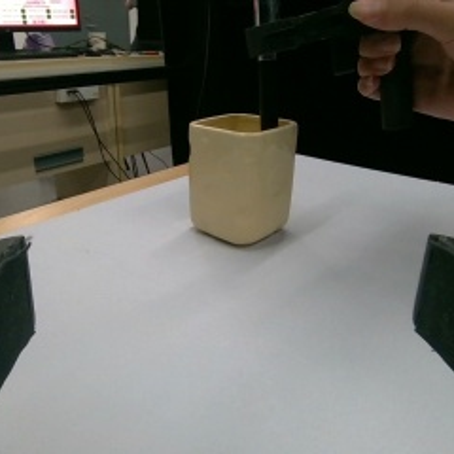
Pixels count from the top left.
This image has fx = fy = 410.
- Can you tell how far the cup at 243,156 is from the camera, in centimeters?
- roughly 35.2 centimeters
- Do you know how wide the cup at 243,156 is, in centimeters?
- roughly 9.7 centimeters
